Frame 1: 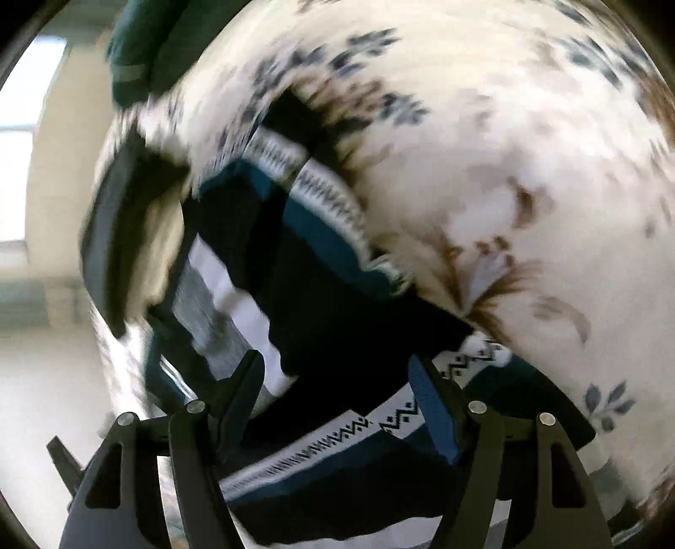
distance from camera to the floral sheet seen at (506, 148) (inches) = 4.5
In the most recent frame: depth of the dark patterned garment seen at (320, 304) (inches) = 5.8
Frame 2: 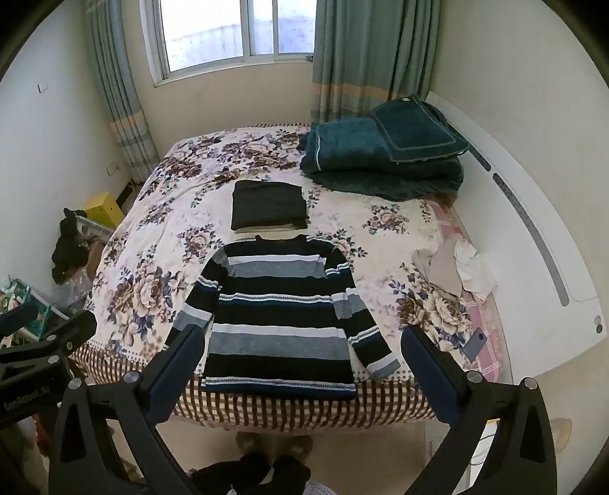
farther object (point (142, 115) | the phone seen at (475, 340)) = point (142, 115)
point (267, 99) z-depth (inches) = 62.1
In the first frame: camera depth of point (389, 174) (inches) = 5.9
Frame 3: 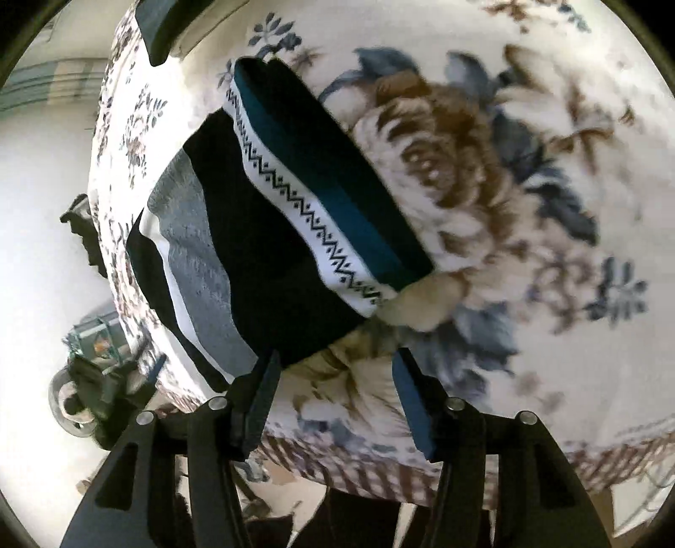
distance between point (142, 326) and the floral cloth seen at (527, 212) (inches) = 28.3
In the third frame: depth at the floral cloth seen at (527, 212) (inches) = 4.7
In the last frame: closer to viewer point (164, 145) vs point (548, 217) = point (548, 217)
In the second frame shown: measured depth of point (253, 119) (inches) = 68.1
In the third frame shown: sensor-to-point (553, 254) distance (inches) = 4.7
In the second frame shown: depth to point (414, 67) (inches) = 41.7
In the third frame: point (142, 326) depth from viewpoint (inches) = 19.8
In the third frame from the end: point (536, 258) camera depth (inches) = 4.5
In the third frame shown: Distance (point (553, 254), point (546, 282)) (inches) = 0.7
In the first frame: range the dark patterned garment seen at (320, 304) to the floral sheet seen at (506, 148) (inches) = 5.6
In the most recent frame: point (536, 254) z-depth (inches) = 4.9
